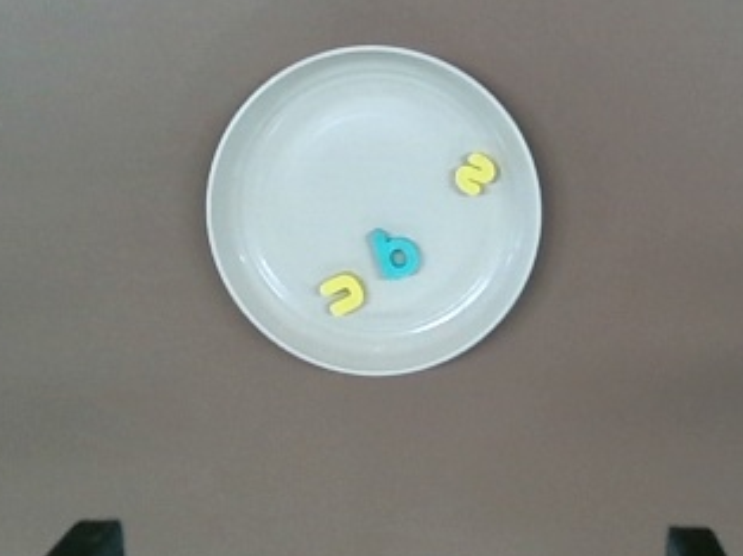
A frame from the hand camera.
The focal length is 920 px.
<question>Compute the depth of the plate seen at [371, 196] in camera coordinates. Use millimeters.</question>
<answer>561 millimeters</answer>
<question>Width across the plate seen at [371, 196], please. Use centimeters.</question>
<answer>19.7 centimeters</answer>
